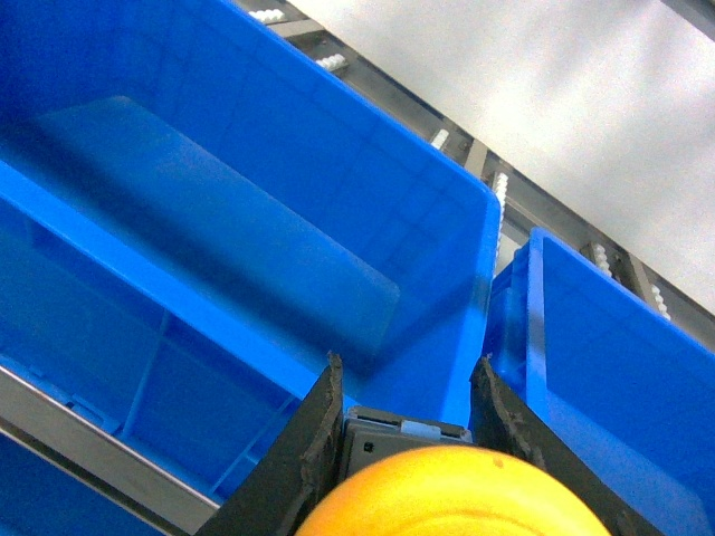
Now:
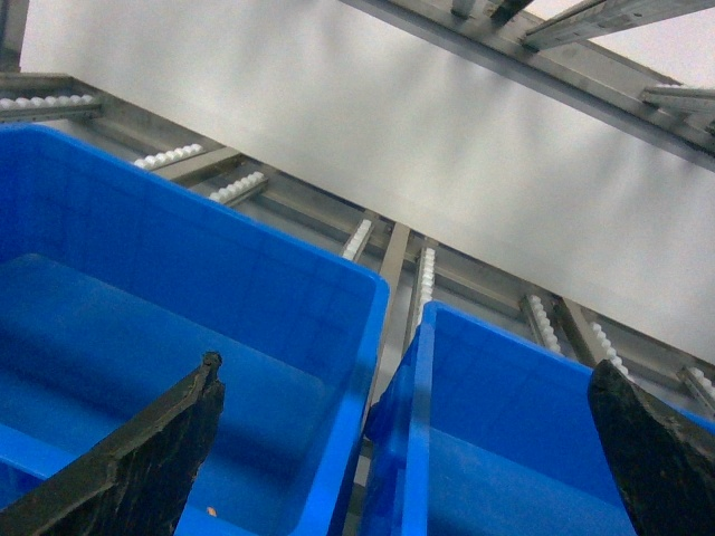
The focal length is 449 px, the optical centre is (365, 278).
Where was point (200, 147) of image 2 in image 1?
[282, 15]
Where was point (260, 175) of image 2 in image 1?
[341, 59]
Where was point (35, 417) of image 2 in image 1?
hidden
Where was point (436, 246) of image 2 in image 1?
[510, 172]
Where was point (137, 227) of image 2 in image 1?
[241, 86]
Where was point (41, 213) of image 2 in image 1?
[140, 52]
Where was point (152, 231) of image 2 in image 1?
[256, 94]
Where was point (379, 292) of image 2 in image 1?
[491, 207]
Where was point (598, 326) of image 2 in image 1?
[656, 289]
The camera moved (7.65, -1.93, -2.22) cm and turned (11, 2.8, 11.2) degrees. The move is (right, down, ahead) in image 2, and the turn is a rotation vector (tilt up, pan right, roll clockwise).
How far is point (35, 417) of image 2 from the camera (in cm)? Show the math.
Match in image 1: hidden, so can't triangulate
Estimated depth ≈ 39.6 cm
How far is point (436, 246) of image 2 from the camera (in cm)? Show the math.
Match in image 1: (510, 172)
Lens distortion: small
With the camera's turn undone = (510, 172) rotated by (-11, -2.8, -11.2) degrees = (468, 238)
Disparity in x = 468 - 436 = 32 px
Pixels from centre = 468 - 365 = 103 px
Depth = (focal length × move right - pixels from centre × move ahead) / disparity = (449 × 7.65 - 103 × (-2.22)) / 32 = (3434.85 - (-228.66)) / 32 = 3663.51 / 32 = 114.5 cm
